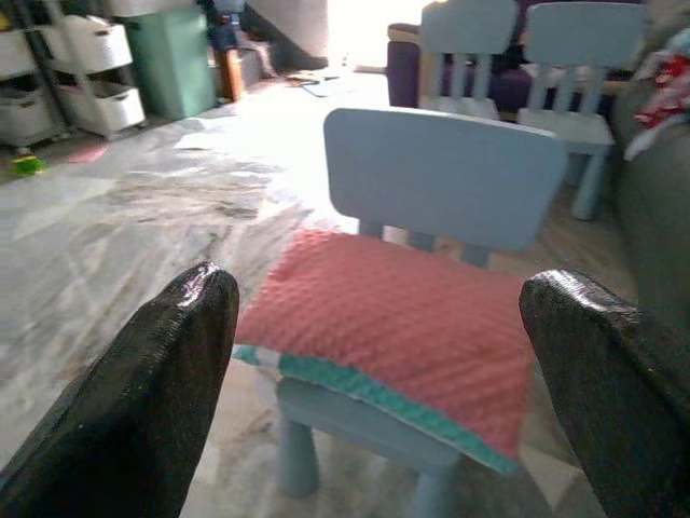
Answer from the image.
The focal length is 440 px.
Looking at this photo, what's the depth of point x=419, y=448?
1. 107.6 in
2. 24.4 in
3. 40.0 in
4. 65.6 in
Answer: 2. 24.4 in
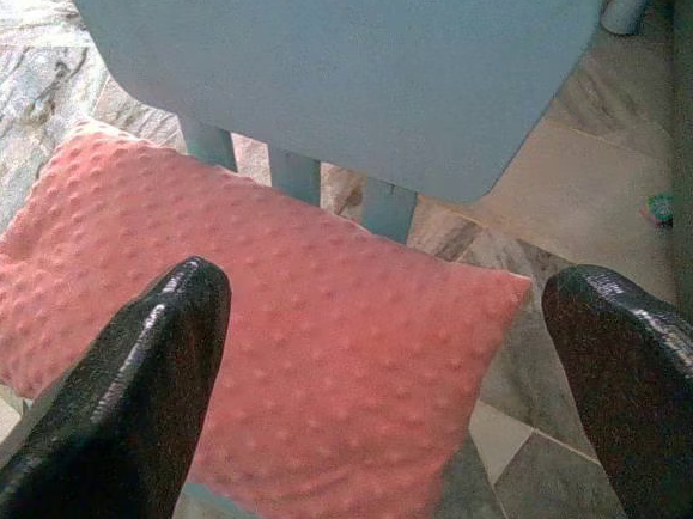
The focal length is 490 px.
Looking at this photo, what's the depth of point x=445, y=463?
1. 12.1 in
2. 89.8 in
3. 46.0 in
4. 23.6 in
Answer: 1. 12.1 in
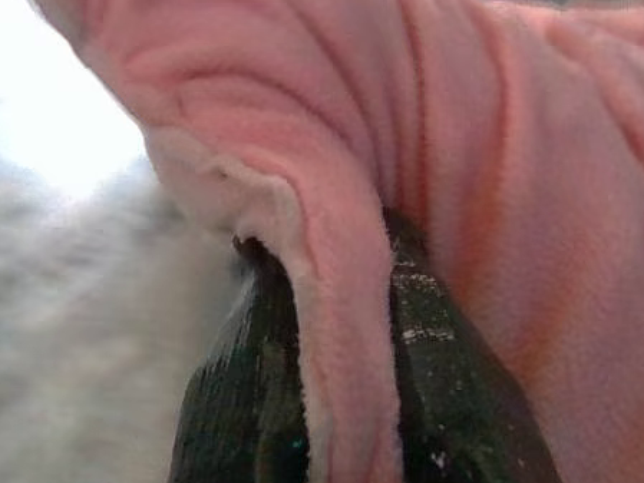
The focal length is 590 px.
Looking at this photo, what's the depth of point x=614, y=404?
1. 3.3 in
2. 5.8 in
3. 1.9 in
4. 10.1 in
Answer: 1. 3.3 in
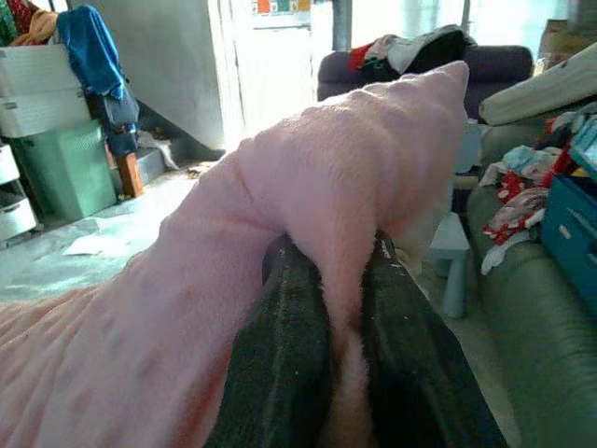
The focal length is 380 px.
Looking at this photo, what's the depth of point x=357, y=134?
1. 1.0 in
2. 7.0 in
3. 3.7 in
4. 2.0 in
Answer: 3. 3.7 in
